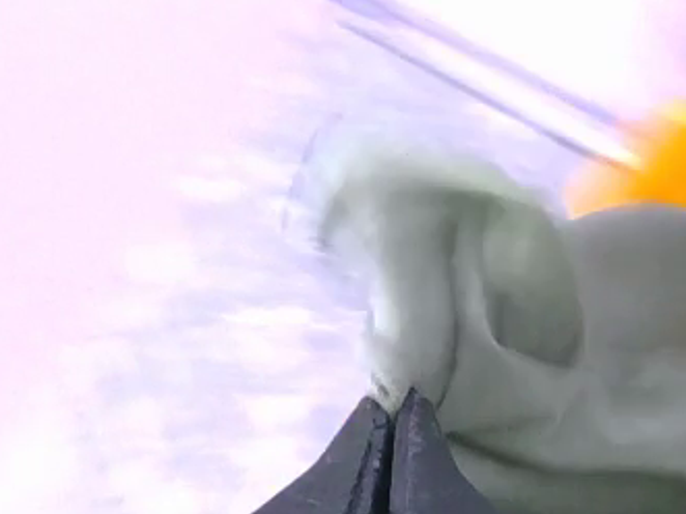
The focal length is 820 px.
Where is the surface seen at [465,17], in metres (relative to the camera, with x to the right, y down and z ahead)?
(0.083, -0.160, 0.553)

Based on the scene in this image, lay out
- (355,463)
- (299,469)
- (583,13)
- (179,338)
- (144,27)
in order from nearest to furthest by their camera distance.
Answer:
(355,463)
(583,13)
(299,469)
(144,27)
(179,338)

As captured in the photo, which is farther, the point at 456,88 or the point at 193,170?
the point at 193,170

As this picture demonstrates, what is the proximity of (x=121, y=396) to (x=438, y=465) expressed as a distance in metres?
0.58

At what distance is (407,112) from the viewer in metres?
0.58

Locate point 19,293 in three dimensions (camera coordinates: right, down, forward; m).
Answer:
(-0.237, 0.028, 0.626)

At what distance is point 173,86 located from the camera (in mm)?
615

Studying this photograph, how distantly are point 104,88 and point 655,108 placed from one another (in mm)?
365

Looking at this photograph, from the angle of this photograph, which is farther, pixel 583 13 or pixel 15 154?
pixel 15 154

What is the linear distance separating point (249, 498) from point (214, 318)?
13.9cm

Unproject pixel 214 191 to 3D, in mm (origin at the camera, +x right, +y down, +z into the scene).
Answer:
(-100, -50, 661)

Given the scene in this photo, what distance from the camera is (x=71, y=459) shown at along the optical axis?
656 millimetres

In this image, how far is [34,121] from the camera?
565mm

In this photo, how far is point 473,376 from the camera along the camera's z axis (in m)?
0.17

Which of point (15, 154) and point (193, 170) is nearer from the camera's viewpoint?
point (15, 154)

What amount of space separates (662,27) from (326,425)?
1.047ft

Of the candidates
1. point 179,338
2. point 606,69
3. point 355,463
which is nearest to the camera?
point 355,463

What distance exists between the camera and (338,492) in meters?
0.10

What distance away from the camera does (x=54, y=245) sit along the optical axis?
2.043ft

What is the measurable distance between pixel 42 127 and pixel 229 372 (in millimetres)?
207

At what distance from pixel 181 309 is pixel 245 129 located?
0.495 feet

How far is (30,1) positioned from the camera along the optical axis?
0.53 m

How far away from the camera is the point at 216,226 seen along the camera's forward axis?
648mm
